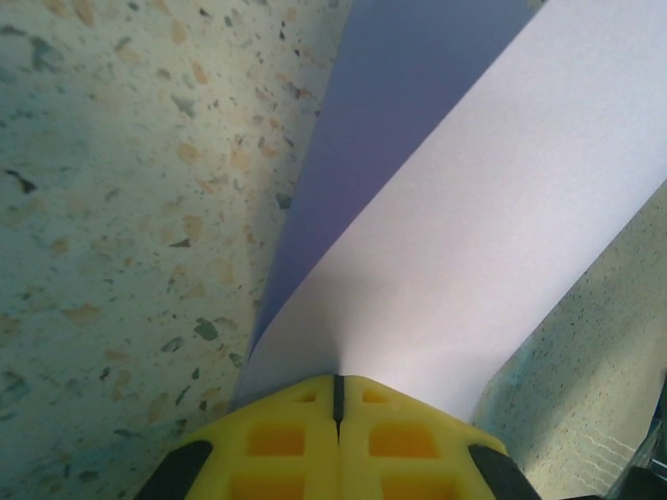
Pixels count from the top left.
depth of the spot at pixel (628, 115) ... 14.6 cm
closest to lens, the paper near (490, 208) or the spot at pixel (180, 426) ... the spot at pixel (180, 426)
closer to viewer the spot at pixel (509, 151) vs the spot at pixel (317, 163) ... the spot at pixel (317, 163)
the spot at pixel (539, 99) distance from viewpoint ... 11.1 cm
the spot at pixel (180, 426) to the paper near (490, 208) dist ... 9.5 cm
